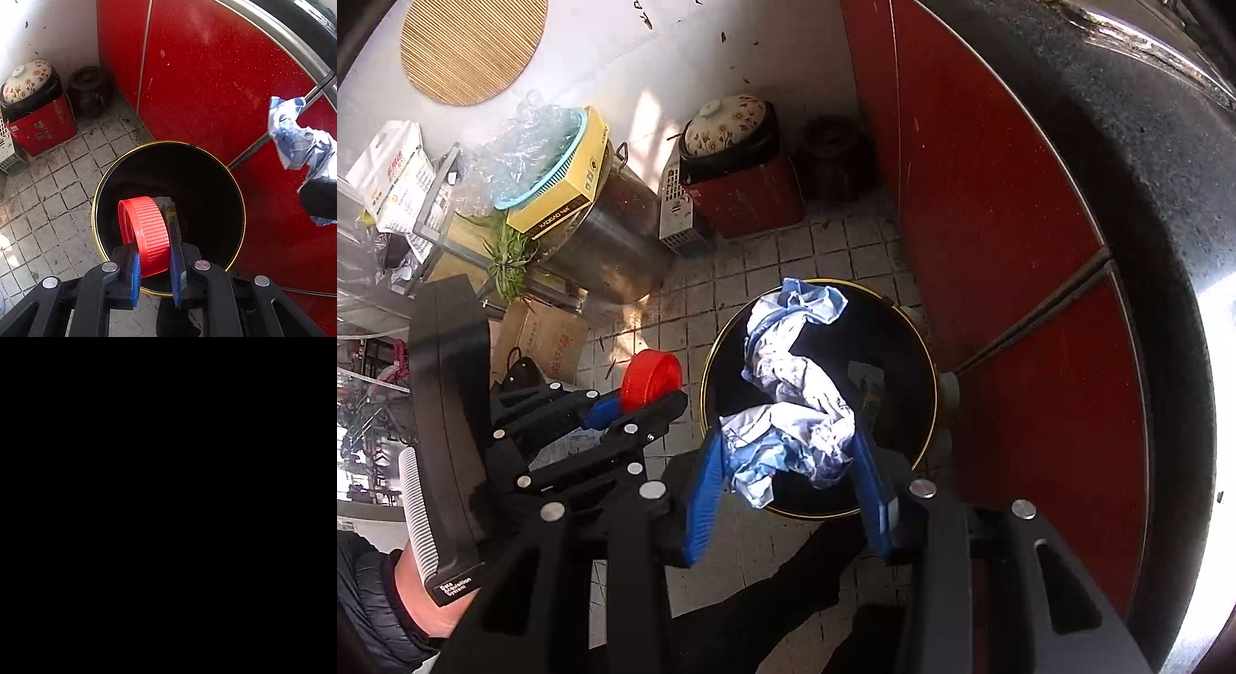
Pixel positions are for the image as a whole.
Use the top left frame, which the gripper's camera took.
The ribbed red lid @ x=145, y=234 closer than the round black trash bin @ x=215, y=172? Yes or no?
Yes.
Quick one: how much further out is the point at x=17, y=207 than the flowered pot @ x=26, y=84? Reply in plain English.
By about 149 millimeters.
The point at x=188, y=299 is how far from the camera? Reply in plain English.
The camera is 62 millimeters from the point at x=188, y=299.
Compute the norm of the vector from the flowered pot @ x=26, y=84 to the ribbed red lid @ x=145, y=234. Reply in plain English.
They're about 711 millimeters apart.
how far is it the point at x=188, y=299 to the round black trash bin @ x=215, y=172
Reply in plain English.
I get 292 millimeters.
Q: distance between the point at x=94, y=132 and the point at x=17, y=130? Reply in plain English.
roughly 372 millimeters
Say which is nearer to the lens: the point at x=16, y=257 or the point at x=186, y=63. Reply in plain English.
The point at x=186, y=63, I think.
